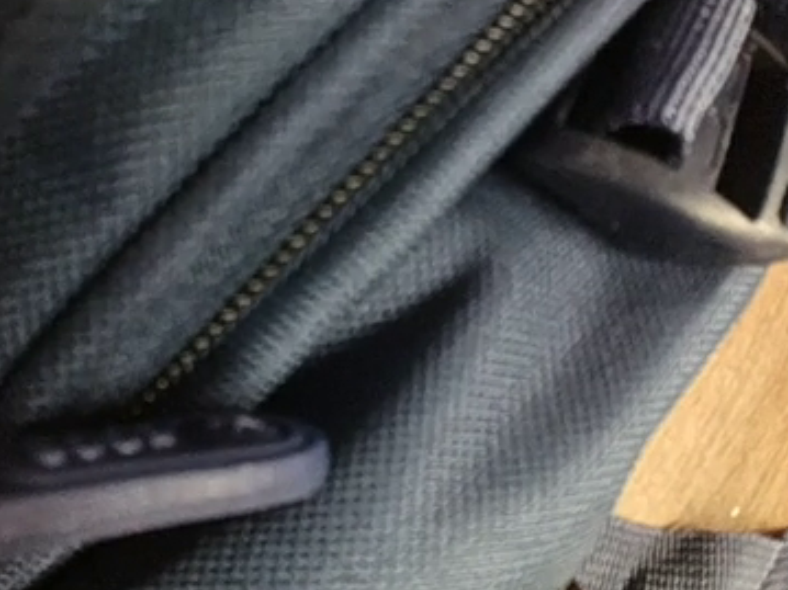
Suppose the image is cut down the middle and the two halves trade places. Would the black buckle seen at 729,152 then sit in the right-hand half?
no
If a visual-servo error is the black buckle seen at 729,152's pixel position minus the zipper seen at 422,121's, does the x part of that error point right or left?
right
